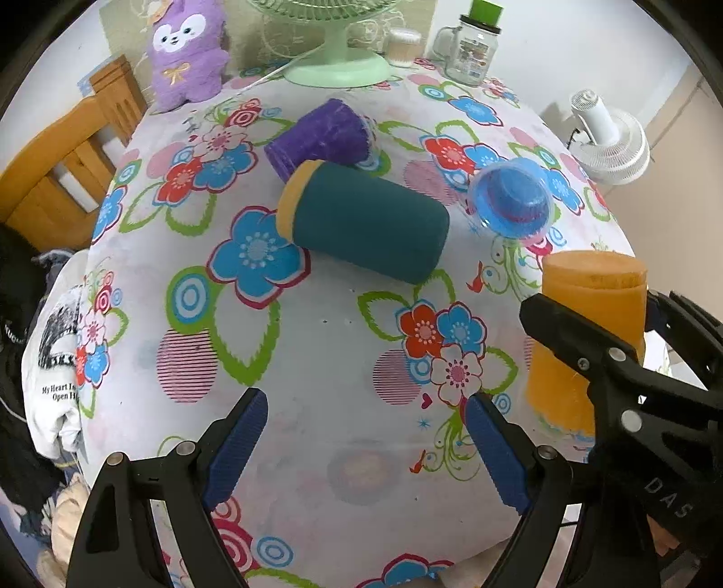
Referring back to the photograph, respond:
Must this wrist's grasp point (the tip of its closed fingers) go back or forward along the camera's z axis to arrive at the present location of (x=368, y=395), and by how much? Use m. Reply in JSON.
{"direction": "forward", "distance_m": 0.050}

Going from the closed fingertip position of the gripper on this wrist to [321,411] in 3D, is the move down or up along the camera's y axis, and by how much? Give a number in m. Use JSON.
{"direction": "down", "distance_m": 0.029}

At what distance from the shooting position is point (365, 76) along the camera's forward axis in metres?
0.30

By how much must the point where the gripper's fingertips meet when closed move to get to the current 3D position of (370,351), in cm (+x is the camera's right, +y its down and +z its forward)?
(0.5, -1.0, 5.9)

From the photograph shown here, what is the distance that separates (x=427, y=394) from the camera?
184mm

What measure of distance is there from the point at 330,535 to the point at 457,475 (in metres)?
0.10

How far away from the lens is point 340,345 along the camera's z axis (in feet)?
0.62

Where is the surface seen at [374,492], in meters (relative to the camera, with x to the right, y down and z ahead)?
(0.007, 0.119, 0.160)

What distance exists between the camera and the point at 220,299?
192 millimetres

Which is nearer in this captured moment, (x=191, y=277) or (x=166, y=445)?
(x=166, y=445)

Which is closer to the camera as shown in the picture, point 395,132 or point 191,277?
point 191,277

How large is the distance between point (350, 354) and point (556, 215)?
0.28m

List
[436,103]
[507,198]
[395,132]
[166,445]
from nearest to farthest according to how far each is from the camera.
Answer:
[166,445]
[507,198]
[395,132]
[436,103]

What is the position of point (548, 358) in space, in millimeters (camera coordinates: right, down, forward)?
(82, 19, 103)

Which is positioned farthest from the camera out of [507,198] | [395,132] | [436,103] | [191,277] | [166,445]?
[436,103]

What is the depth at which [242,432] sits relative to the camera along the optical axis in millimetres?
87

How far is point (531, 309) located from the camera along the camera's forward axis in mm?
97

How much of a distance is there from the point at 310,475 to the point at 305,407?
47 millimetres

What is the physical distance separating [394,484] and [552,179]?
396 mm

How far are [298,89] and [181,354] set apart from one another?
0.38 m

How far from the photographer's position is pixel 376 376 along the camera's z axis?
185 millimetres

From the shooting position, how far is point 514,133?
304 millimetres

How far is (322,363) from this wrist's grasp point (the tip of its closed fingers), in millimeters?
61

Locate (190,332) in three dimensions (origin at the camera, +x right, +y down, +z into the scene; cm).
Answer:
(-13.3, 1.3, 18.3)

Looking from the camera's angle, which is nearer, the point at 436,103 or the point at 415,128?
the point at 415,128

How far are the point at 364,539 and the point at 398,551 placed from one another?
28 millimetres

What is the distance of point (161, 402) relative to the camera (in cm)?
16.3
